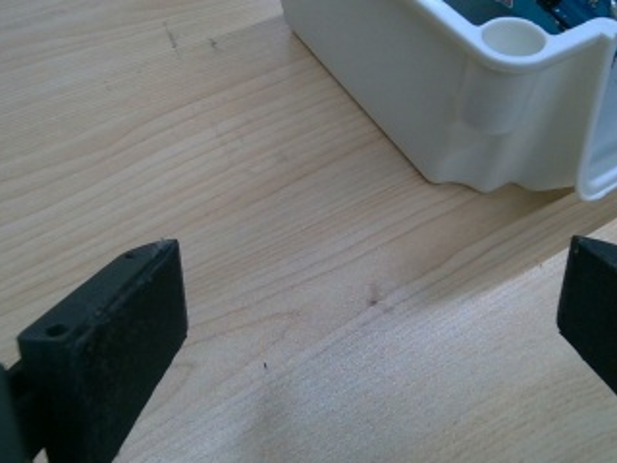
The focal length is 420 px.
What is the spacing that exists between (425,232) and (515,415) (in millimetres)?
71

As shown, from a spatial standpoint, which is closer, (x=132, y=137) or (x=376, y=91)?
(x=376, y=91)

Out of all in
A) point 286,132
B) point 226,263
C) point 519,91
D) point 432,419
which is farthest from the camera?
point 286,132

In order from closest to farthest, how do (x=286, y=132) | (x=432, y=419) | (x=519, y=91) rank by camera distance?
1. (x=519, y=91)
2. (x=432, y=419)
3. (x=286, y=132)

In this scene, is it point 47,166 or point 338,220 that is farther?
point 47,166

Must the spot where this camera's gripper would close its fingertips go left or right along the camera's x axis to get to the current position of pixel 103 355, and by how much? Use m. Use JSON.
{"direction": "left", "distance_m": 0.047}

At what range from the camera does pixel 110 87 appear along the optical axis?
0.229 m

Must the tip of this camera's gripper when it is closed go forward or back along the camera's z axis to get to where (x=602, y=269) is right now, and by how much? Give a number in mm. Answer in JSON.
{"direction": "back", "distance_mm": 34}

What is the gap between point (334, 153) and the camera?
19.1cm

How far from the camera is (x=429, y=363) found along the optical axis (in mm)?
138

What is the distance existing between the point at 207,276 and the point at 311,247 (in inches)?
1.64

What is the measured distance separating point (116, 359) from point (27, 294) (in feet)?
0.402

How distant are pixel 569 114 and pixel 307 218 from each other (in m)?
0.099

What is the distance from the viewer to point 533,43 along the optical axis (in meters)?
0.102

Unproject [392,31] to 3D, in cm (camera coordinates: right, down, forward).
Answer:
(2.9, -6.9, 14.3)

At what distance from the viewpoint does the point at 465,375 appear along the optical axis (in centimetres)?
13.5

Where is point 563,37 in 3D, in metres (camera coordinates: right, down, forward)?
(0.064, -0.048, 0.100)

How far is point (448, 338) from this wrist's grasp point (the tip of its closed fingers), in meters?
0.054

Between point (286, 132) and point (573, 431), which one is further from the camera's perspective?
point (286, 132)

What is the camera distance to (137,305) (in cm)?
7.6

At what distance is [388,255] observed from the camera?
0.528ft

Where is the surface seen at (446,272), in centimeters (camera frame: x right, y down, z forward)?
(5.2, 1.6, 15.5)

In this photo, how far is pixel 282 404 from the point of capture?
13.6cm

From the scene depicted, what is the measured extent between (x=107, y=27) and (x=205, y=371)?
0.745ft

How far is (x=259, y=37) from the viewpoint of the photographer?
0.798 ft

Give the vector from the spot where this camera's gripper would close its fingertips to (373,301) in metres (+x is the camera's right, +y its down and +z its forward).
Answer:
(0.008, 0.019, 0.039)

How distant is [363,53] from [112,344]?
150mm
